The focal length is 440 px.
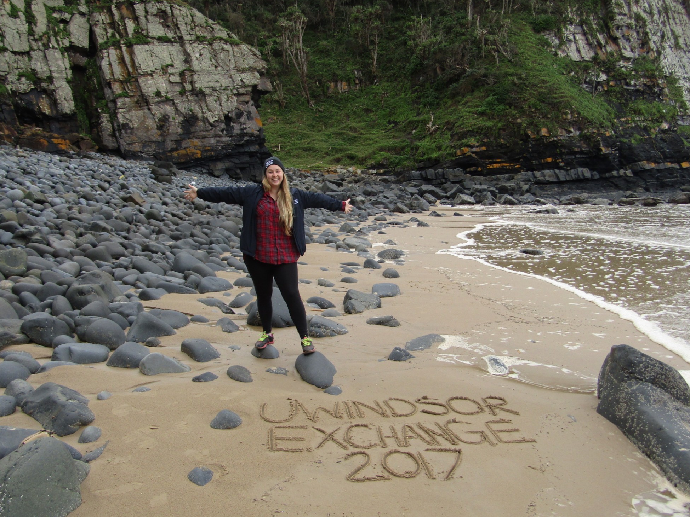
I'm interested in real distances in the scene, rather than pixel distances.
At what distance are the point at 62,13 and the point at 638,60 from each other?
39836mm

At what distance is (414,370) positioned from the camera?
3.16 meters

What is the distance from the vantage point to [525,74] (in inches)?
1183

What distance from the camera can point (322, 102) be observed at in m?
41.1

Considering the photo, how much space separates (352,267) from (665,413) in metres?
4.55

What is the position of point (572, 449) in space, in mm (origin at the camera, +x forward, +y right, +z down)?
(2303, 1193, 999)

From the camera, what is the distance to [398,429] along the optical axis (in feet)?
7.95

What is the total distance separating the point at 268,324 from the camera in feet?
11.5

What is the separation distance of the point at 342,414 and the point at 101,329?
6.04 feet

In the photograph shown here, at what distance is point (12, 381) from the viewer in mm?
2333

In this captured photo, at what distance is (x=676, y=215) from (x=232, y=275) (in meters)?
16.3

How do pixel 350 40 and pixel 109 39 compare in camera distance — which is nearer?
pixel 109 39

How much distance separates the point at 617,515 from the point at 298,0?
2133 inches

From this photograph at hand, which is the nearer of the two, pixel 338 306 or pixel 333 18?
pixel 338 306

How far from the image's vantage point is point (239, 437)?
2234 mm

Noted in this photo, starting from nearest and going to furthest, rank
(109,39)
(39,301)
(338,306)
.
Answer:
(39,301), (338,306), (109,39)

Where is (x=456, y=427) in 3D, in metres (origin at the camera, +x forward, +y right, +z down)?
(2.46, 0.63, 0.94)

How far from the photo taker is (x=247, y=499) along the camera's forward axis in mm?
1816

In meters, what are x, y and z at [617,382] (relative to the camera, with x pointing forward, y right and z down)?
(2.59, 1.61, 0.73)

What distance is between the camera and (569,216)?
52.4 ft

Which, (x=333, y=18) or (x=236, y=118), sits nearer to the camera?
(x=236, y=118)

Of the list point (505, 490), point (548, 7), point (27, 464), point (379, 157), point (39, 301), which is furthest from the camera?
point (548, 7)

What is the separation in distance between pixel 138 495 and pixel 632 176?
32.6 m
